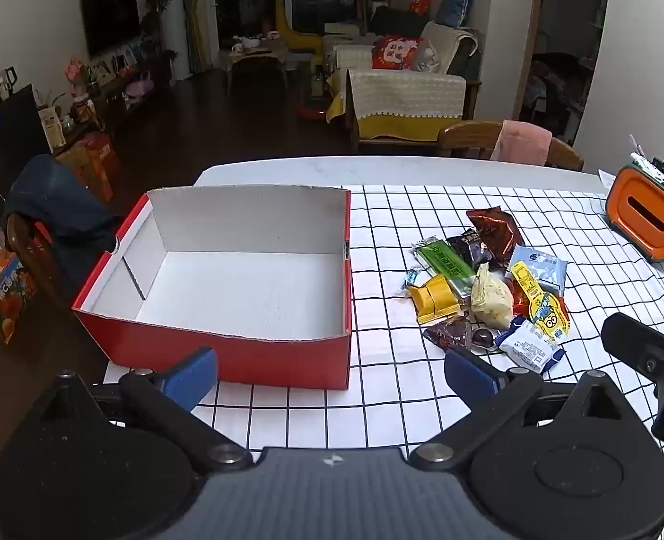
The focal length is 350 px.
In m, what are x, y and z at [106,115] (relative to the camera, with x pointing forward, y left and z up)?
(2.336, 1.903, 1.290)

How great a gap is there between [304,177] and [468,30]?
1938mm

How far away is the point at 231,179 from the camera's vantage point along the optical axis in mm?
645

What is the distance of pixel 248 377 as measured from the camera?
1.121ft

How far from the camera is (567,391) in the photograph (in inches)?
3.25

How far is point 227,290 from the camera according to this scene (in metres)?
0.446

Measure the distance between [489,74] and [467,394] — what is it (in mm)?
2334

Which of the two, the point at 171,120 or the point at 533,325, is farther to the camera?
the point at 171,120

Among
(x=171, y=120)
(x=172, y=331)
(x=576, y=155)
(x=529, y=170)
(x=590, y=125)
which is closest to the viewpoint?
(x=172, y=331)

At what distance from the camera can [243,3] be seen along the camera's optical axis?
3599mm

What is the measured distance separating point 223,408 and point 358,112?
194.3 cm

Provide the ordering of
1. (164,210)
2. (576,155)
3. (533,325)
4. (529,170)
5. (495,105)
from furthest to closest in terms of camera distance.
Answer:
1. (495,105)
2. (576,155)
3. (529,170)
4. (164,210)
5. (533,325)

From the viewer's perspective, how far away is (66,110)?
207.8 centimetres

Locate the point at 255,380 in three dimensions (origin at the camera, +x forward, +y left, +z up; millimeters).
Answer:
(344, 78, -112)

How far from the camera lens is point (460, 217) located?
0.560m

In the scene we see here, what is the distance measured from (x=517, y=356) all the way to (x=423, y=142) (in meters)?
1.943

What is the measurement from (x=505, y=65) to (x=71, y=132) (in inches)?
119.87

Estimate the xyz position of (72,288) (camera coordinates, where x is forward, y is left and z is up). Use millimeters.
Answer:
(701, 638, -48)

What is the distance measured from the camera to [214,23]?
3670 millimetres

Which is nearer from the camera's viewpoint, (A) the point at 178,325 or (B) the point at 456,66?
(A) the point at 178,325

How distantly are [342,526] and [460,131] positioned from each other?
92.1cm

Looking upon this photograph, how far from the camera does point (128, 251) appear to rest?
0.386m

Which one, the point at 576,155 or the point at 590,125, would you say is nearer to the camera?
the point at 576,155
